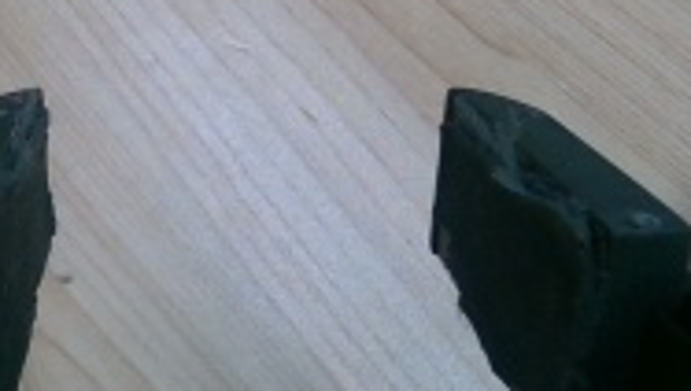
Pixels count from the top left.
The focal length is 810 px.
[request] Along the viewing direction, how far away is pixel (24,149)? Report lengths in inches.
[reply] Maybe 3.2 inches.
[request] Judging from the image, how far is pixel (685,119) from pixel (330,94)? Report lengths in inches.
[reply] Somewhere around 3.1 inches.
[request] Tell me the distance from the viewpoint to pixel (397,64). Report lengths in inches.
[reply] It's roughly 7.8 inches from the lens.
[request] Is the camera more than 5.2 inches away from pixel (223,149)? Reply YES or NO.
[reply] YES
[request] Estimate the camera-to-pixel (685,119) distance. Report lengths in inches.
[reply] Looks like 7.8 inches.
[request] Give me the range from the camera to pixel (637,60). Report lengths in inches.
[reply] Maybe 8.0 inches.
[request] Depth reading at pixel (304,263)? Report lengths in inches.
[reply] Estimated at 6.9 inches.
